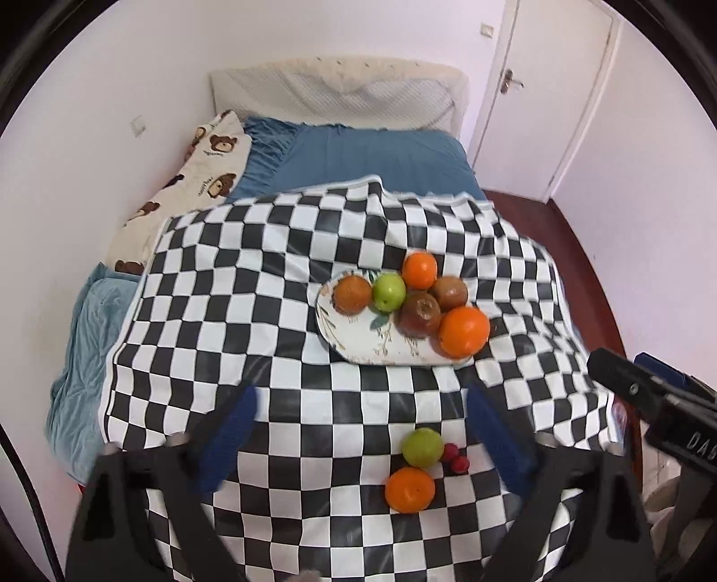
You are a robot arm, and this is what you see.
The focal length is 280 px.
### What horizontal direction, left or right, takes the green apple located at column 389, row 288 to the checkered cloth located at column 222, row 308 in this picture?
left

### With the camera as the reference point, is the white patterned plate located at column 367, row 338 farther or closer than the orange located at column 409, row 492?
farther

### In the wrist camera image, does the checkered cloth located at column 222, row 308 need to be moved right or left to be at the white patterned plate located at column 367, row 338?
right

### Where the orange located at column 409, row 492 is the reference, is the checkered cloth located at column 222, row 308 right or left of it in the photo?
left

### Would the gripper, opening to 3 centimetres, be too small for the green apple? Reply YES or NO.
YES

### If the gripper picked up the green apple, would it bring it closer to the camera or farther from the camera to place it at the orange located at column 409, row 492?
closer

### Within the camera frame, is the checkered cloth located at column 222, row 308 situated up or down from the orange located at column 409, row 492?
up

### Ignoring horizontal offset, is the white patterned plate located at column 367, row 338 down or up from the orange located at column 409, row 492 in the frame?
up

